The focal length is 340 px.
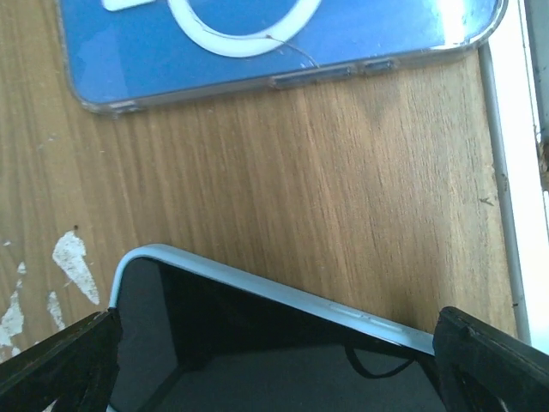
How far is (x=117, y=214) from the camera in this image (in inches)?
5.56

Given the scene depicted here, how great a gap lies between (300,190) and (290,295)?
0.039 m

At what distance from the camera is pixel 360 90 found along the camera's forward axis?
11.5 cm

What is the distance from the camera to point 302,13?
110 mm

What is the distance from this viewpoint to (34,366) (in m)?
0.064

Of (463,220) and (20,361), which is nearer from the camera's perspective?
(20,361)

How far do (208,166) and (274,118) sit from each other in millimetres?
31

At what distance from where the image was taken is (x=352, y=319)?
114 millimetres

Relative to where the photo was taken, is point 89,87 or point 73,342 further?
point 89,87

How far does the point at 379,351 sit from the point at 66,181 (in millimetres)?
143

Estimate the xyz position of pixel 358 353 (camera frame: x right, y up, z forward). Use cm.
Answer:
(2.9, -5.0, 11.5)

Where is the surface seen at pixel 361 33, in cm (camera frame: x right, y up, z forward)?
(2.8, 5.6, 10.7)

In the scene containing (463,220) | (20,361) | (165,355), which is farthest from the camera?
(165,355)

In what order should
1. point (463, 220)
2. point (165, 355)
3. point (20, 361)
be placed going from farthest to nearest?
point (165, 355) → point (463, 220) → point (20, 361)

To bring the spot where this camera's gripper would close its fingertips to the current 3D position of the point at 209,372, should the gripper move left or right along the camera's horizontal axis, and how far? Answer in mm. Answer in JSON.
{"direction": "left", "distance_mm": 25}

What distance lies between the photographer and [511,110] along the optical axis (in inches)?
4.16

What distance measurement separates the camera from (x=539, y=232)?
10.8cm

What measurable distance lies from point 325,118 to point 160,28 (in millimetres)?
67

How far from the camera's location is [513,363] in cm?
6.3

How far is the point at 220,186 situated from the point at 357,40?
0.227 feet

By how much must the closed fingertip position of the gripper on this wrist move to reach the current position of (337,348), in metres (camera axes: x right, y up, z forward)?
(0.022, -0.014, 0.022)

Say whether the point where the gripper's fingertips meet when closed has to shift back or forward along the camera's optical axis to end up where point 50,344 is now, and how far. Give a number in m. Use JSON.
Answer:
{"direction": "back", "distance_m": 0.023}

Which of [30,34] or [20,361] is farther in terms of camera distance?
[30,34]

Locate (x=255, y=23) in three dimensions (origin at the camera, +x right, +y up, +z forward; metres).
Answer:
(-0.006, 0.062, 0.112)

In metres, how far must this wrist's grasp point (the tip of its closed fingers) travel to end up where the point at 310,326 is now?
0.026

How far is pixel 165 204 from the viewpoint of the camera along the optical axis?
13.6 centimetres

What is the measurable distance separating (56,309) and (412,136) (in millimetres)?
169
